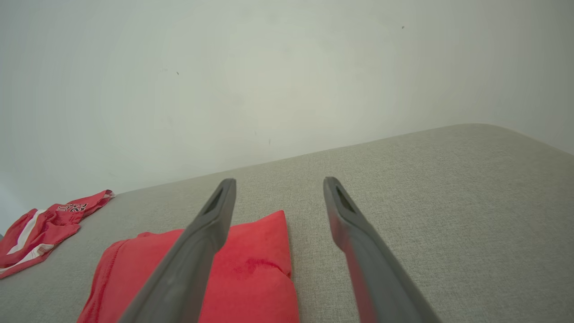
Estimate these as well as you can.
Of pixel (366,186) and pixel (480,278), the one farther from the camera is pixel (366,186).
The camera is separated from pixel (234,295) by 7 inches.
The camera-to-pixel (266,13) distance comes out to 20 inches.
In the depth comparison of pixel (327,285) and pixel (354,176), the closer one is pixel (327,285).
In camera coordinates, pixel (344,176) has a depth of 14 inches.
